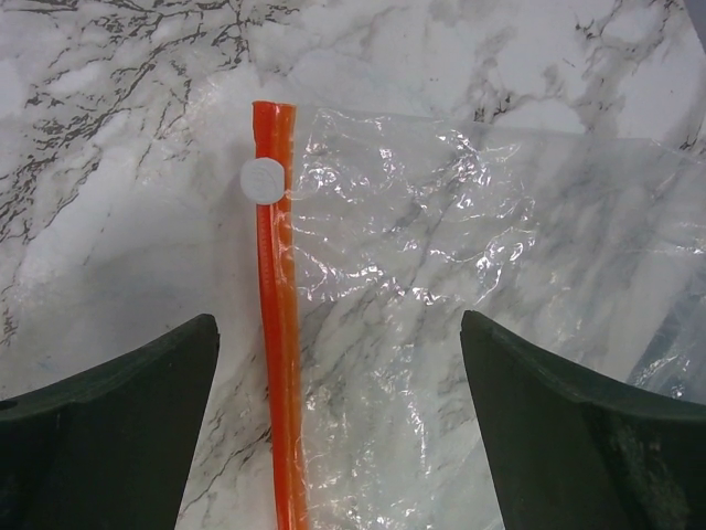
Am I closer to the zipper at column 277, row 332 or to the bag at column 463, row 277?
the zipper
